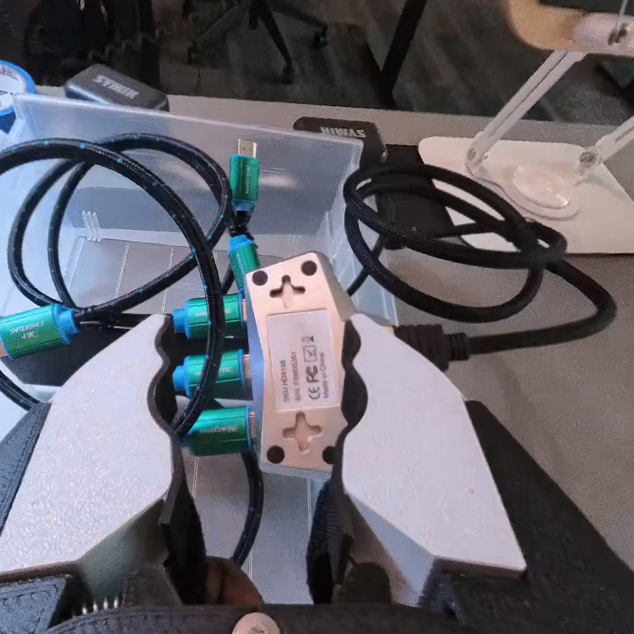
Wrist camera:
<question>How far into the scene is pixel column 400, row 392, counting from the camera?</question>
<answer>Approx. 3.8 inches</answer>
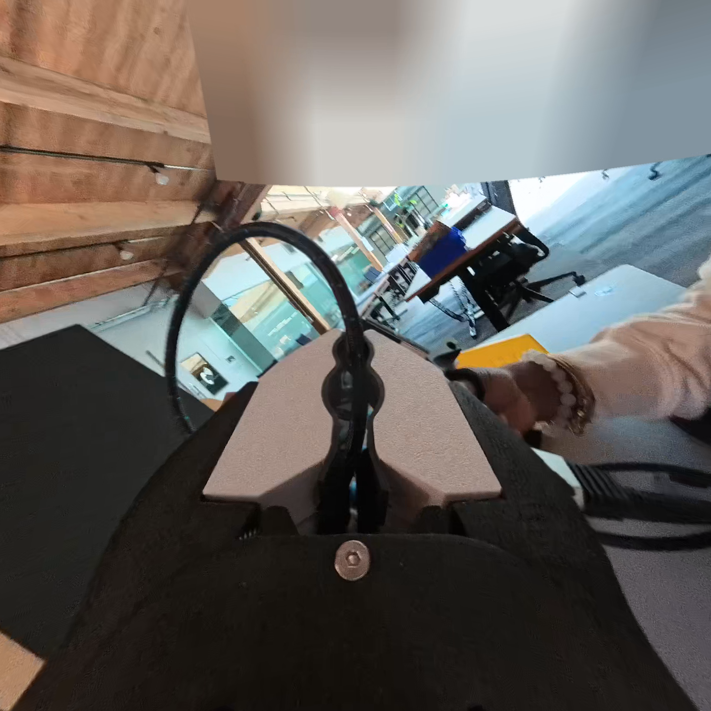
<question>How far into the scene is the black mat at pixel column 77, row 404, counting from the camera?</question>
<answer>Approx. 15.7 inches</answer>
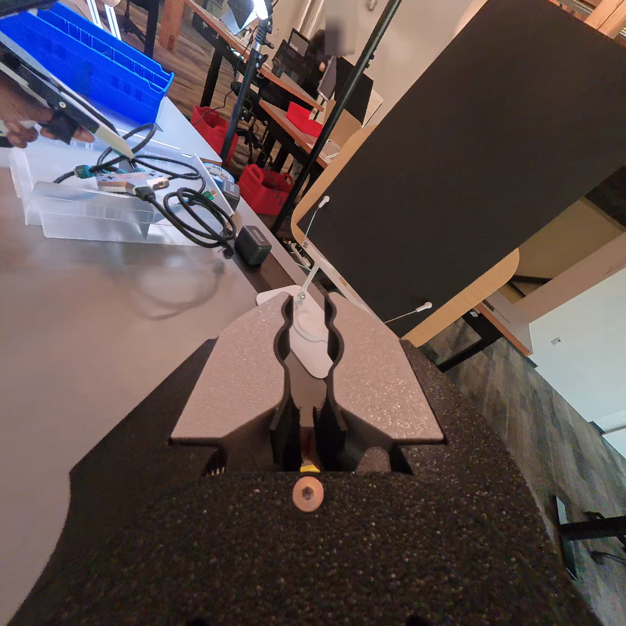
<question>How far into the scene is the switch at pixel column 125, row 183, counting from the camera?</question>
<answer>Approx. 15.9 inches</answer>
